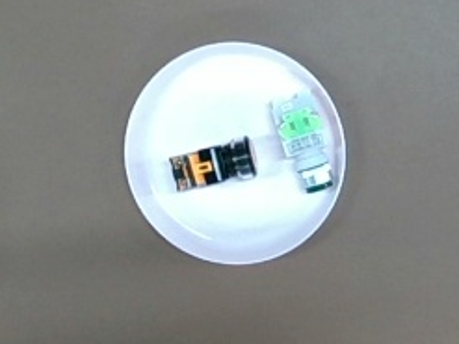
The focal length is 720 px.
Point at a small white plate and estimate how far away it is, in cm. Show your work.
Pixel: (209, 99)
Edges: (235, 43), (235, 263)
Span in pixels = 263 − 43 = 220 px
Actual span ≈ 18.3 cm
Depth = focal length × actual span ÷ span in pixels = 720 × 18.3 ÷ 220 = 59.9 cm
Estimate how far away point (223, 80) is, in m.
0.60
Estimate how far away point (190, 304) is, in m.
0.64
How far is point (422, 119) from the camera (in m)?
0.61
